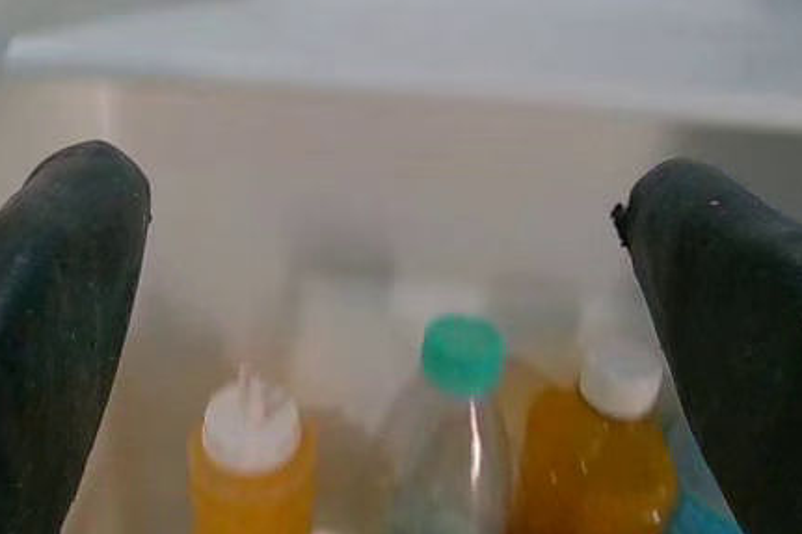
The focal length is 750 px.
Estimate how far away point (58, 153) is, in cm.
9.7
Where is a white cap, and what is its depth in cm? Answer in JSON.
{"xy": [622, 378], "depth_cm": 28.2}
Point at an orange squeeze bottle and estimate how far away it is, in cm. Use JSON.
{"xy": [250, 484], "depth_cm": 29.2}
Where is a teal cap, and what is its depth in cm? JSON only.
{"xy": [462, 356], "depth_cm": 27.5}
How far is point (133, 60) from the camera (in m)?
0.209
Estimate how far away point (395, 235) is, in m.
0.321
